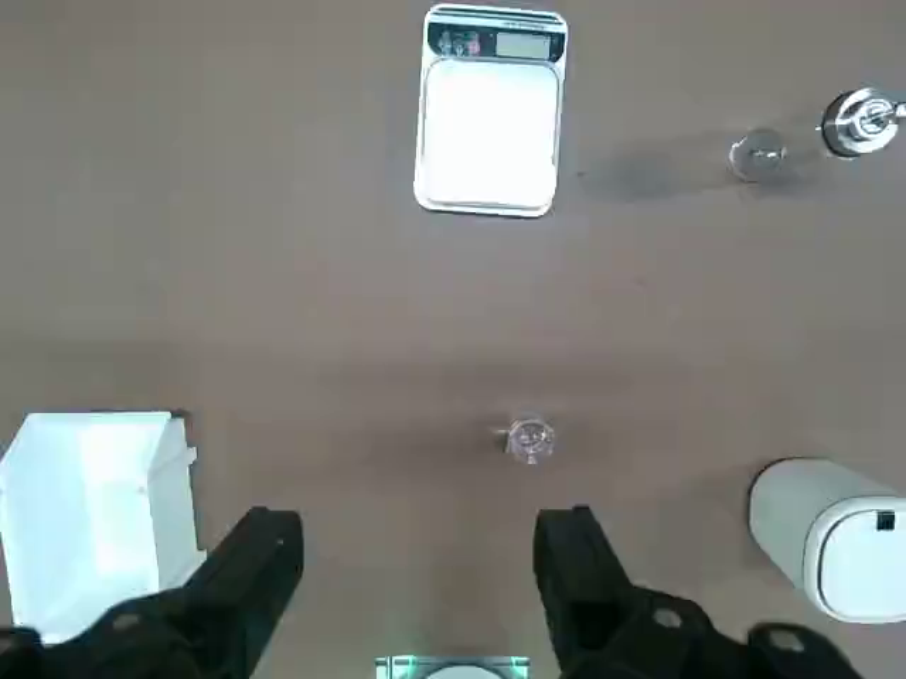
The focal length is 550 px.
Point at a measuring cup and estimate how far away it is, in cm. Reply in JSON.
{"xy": [527, 440], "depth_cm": 65.5}
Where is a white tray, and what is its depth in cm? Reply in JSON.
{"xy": [92, 517], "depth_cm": 66.3}
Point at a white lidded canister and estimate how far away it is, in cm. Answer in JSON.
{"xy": [828, 538], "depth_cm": 53.2}
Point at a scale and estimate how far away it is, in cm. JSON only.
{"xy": [491, 119], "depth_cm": 55.9}
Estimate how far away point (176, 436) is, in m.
0.629
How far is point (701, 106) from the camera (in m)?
0.589
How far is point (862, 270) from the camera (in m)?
0.621
